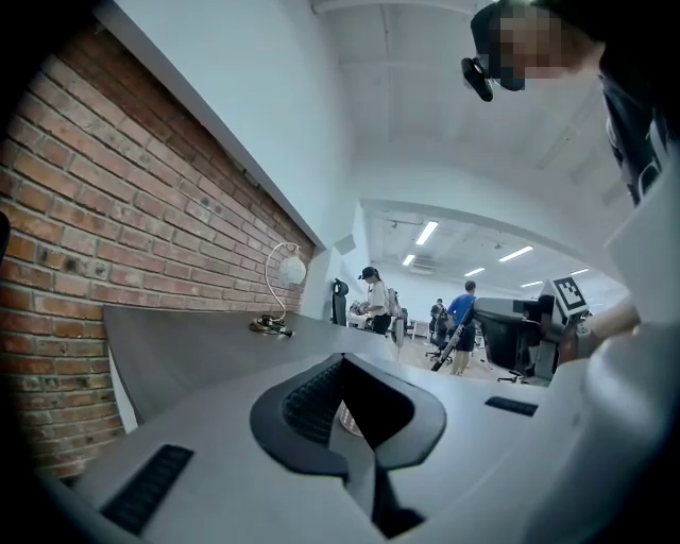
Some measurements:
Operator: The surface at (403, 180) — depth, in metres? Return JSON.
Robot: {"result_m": 1.732}
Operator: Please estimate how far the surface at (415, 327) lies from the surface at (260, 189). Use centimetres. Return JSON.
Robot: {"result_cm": 619.8}
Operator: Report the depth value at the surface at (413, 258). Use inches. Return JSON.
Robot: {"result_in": 213.8}
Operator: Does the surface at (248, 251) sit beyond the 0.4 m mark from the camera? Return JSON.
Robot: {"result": true}
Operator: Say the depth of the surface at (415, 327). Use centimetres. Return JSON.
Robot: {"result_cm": 542.6}
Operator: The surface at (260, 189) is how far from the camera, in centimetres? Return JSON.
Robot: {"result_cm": 80.5}
